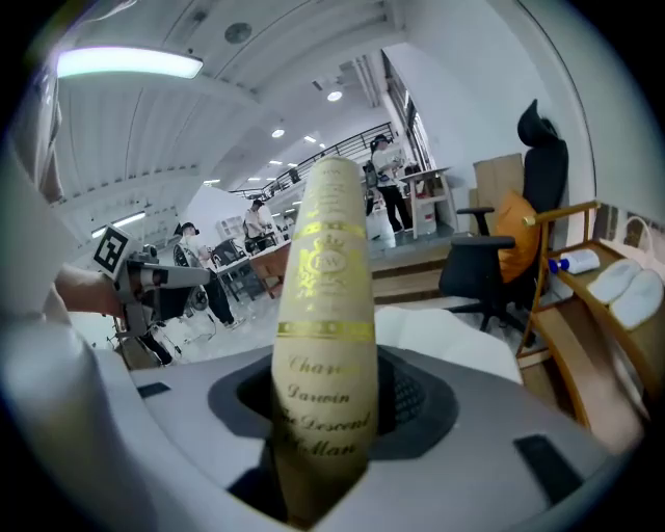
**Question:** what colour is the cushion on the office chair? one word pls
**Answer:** Orange

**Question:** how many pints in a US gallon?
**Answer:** 8 pints

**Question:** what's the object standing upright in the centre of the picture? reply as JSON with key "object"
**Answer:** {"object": "book"}

**Question:** What's the distance to the spot at x=239, y=218 from the camera position? (in centimeters)
**Answer:** 524 cm

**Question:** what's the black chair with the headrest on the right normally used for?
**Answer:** It's normally used for sitting at a desk while working.

